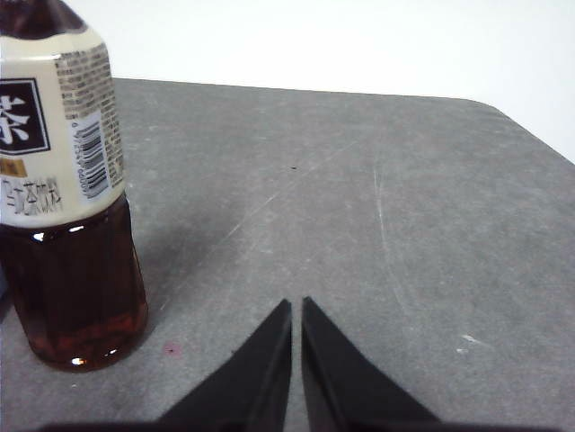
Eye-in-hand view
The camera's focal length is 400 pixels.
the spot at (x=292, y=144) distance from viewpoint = 50.4 cm.
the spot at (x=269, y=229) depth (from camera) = 35.3 cm.
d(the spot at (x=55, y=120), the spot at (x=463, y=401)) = 24.7 cm.
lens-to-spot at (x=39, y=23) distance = 14.3 cm.
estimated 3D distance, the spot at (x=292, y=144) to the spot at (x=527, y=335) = 32.6 cm.
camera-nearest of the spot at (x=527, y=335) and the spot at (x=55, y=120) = The spot at (x=55, y=120).
